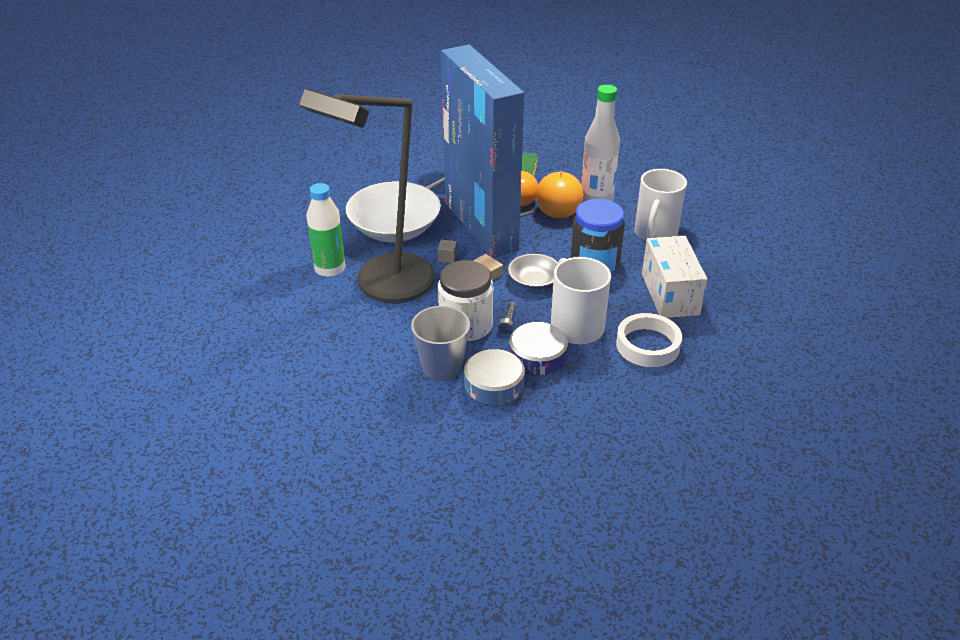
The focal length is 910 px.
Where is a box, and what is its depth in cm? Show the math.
Position in the image: (482, 148)
Opposite edges: (481, 55), (487, 252)
Apparent size = √((487 − 481)² + (252 − 55)²) = 197 px
Actual size ≈ 32.1 cm
Depth = focal length × actual size ÷ apparent size = 910 × 32.1 ÷ 197 = 148.3 cm
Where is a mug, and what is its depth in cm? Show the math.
Position in the image: (660, 205)
Opposite edges: (638, 202), (681, 208)
Apparent size = √((681 − 638)² + (208 − 202)²) = 43 px
Actual size ≈ 7.1 cm
Depth = focal length × actual size ÷ apparent size = 910 × 7.1 ÷ 43 = 150.3 cm
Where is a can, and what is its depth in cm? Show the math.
Position in the image: (494, 377)
Opposite edges: (464, 377), (523, 377)
Apparent size = 523 − 464 = 59 px
Actual size ≈ 8.2 cm
Depth = focal length × actual size ÷ apparent size = 910 × 8.2 ÷ 59 = 126.5 cm
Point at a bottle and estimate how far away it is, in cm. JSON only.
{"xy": [601, 149], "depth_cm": 154.1}
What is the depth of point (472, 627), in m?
1.007
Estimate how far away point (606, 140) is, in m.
1.534
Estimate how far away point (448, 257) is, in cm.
151.2
